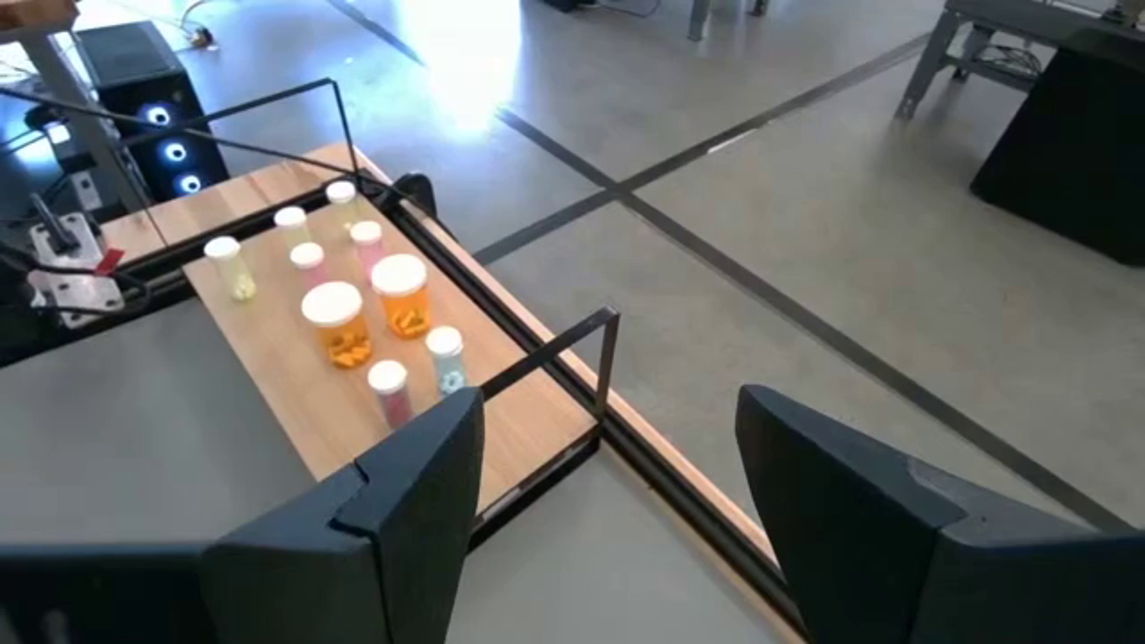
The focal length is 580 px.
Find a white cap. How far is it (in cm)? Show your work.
Location: (331, 303)
Edges: (303, 313), (360, 294)
Apparent size = √((360 - 303)² + (313 - 294)²) = 60 px
True size ≈ 4.6 cm
Distance = focal length · true size / apparent size = 580 · 4.6 / 60 = 44.5 cm
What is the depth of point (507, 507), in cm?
45.0
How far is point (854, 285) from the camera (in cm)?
186.7
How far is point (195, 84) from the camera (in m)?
2.69
